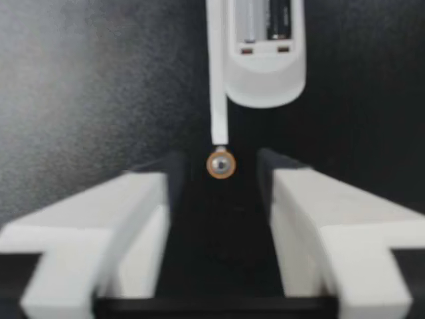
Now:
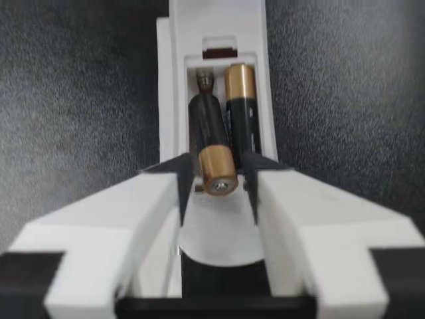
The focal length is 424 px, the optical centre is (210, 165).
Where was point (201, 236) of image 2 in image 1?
[244, 86]
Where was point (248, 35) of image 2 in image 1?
out of view
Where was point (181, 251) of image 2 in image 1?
[227, 96]
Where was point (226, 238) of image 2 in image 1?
[263, 87]
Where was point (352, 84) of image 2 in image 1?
out of view
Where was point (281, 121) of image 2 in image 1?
out of view
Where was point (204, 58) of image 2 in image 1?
out of view
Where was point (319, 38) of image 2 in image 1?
out of view
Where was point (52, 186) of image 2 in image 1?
[125, 46]
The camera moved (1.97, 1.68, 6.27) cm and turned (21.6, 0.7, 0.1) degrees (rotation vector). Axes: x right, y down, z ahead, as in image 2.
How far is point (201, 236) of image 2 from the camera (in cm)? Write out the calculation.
Same point in image 1: (244, 86)
Lens distortion: small
With the camera's turn undone = (244, 86) rotated by (-21.6, -0.7, -0.1) degrees = (239, 248)
Disparity in x = 239 - 201 = 38 px
Pixels from centre = 239 - 210 = 29 px
Depth = (focal length * move right - pixels from centre * move ahead) / disparity = (424 * 1.97 - 29 * 6.27) / 38 = (835.28 - 181.83) / 38 = 653.45 / 38 = 17.2 cm
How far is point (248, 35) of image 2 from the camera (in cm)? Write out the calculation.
Same point in image 1: out of view, so can't triangulate
Estimated depth ≈ 18.8 cm
